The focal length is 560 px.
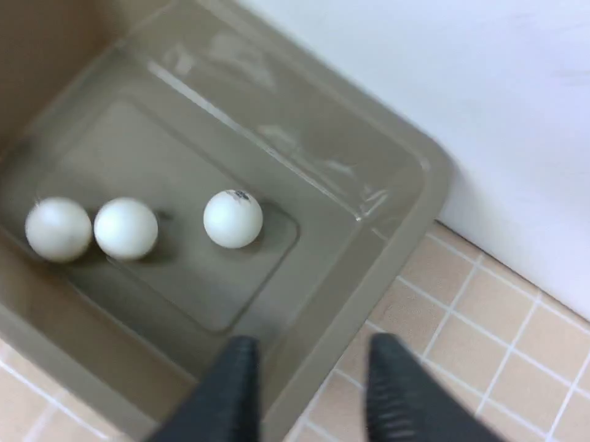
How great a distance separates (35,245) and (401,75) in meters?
0.244

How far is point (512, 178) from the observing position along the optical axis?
315mm

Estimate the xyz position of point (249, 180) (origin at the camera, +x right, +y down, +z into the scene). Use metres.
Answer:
(-0.033, -0.029, 0.401)

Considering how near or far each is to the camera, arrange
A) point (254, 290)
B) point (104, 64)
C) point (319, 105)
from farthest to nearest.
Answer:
point (104, 64), point (254, 290), point (319, 105)

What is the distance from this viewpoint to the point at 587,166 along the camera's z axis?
26.3cm

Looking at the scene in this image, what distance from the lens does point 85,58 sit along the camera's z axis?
0.390 m

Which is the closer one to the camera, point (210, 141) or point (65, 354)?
point (65, 354)

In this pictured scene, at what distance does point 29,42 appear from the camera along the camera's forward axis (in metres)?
0.347

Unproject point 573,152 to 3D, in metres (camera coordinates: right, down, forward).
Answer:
(0.129, -0.032, 0.262)

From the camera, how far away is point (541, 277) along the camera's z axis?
38.2cm

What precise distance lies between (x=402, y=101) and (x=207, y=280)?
17.2 centimetres

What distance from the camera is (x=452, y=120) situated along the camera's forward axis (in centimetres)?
30.4

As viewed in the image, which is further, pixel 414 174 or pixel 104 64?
pixel 104 64

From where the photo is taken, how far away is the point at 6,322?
25.8cm

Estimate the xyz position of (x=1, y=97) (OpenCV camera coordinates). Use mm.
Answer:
(-184, -77, 352)

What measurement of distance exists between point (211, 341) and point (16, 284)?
12.4cm

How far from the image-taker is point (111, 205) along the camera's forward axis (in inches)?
14.03

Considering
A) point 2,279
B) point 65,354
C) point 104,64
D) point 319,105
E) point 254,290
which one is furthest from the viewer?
point 104,64

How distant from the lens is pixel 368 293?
29.4 centimetres

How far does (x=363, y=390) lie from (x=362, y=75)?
202 millimetres

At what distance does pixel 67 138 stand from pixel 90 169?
0.029 metres

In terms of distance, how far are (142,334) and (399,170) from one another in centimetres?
19.6
